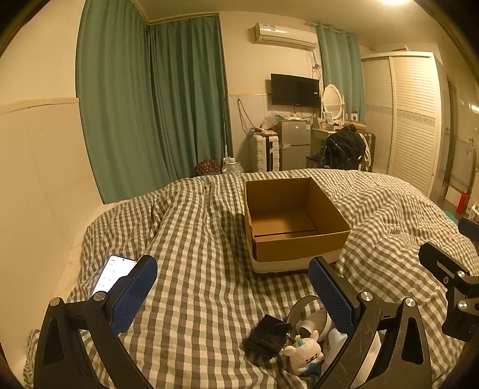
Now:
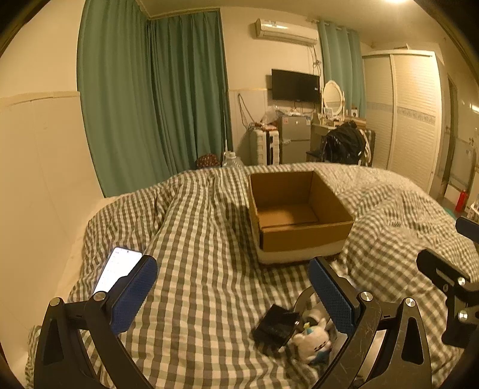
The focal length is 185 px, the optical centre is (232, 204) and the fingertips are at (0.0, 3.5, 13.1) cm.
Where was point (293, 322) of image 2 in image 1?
[284, 334]
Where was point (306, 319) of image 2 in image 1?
[299, 329]
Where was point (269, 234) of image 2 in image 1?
[262, 244]
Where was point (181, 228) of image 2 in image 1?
[174, 238]
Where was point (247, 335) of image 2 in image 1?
[238, 345]
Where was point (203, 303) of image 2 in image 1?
[194, 313]
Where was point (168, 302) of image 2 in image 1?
[159, 312]
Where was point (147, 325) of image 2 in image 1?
[138, 334]
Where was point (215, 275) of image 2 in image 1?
[208, 285]
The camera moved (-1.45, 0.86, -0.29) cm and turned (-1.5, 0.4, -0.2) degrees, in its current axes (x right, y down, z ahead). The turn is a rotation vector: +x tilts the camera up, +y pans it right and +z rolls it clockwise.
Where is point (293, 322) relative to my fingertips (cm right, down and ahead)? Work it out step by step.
Same point in image 1: (284, 334)
Lens distortion: noticeable, but triangulation still works here
Corrected for the turn = (284, 334) rotated by (1.5, -0.4, 0.2) degrees = (281, 327)
Parallax in x = 281 - 293 = -12 px
Pixels from centre = 281 - 232 = 49 px
Depth = (focal length * move right - pixels from centre * move ahead) / parallax = (185 * (-1.45) - 49 * (-0.29)) / (-12) = (-268.25 - (-14.21)) / (-12) = -254.04 / (-12) = 21.2 cm
Right of the camera ~ 8.6 cm
Down from the camera ~ 16.7 cm
Offset = (right, down, depth) - fingertips = (8.6, 16.7, 21.2) - (0.0, 3.5, 13.1) = (8.6, 13.2, 8.1) cm
Is that point where the fingertips would close? no
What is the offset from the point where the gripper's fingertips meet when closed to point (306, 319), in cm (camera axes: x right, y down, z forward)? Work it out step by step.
Same point in image 1: (299, 329)
Lens distortion: noticeable, but triangulation still works here
Corrected for the turn = (299, 329) rotated by (1.5, -0.4, 0.2) degrees = (296, 322)
Parallax in x = 296 - 306 = -10 px
Pixels from centre = 296 - 232 = 64 px
Depth = (focal length * move right - pixels from centre * move ahead) / parallax = (185 * (-1.45) - 64 * (-0.29)) / (-10) = (-268.25 - (-18.56)) / (-10) = -249.69 / (-10) = 25.0 cm
Right of the camera ~ 12.4 cm
Down from the camera ~ 19.4 cm
Offset = (right, down, depth) - fingertips = (12.4, 19.4, 25.0) - (0.0, 3.5, 13.1) = (12.4, 15.9, 11.9) cm
Is that point where the fingertips would close? no
